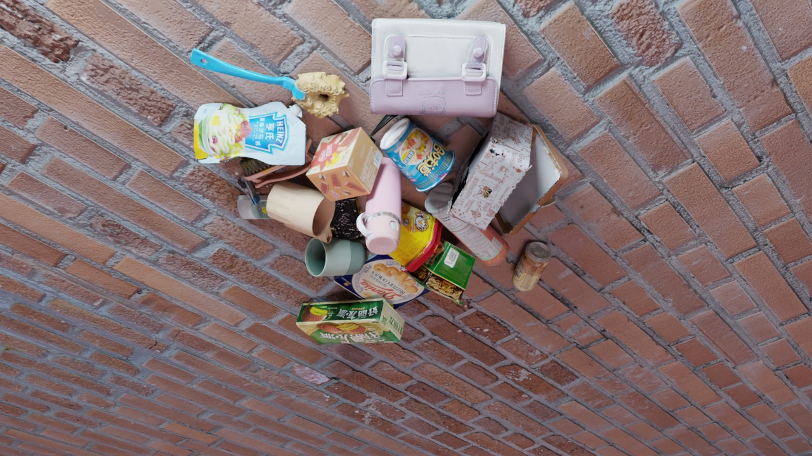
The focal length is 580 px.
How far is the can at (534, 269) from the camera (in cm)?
129.8
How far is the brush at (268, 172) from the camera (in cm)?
106.7
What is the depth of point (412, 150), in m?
0.987
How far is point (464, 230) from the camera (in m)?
1.155
